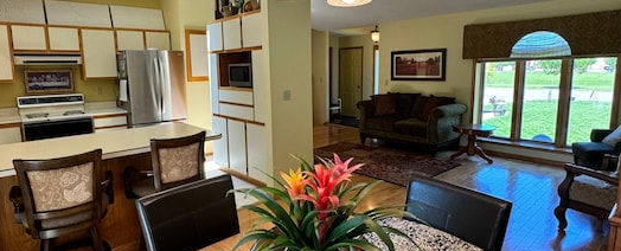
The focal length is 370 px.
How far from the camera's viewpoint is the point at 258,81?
3809 millimetres

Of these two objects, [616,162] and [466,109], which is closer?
[616,162]

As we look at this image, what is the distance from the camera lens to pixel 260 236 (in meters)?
0.95

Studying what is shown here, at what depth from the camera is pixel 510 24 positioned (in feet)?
16.8

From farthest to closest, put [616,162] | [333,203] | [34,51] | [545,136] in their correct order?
[545,136] > [34,51] > [616,162] > [333,203]

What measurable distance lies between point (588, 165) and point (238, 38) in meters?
3.87

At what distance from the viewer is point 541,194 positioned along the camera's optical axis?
3891mm

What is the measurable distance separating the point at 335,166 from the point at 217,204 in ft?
2.73

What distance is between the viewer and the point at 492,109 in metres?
5.75

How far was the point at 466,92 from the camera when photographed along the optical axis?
19.1ft

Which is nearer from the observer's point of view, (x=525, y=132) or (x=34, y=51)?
(x=34, y=51)

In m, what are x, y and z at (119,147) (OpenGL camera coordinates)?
(-1.27, -0.14, -2.39)

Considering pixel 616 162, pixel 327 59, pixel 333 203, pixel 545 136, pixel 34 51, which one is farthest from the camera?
pixel 327 59

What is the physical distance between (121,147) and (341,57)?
7.51 metres

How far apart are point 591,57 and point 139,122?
225 inches

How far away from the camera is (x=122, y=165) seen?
260cm

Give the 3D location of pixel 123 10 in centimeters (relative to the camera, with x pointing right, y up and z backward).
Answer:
(-260, 161, -504)

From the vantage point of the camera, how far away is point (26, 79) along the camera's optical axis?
4.50 m

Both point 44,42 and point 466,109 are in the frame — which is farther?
point 466,109

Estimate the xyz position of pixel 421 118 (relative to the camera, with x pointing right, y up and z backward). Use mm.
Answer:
(1718, 102, -5831)

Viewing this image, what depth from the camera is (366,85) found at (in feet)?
29.2

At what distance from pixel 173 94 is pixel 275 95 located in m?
1.88

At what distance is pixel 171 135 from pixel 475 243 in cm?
225
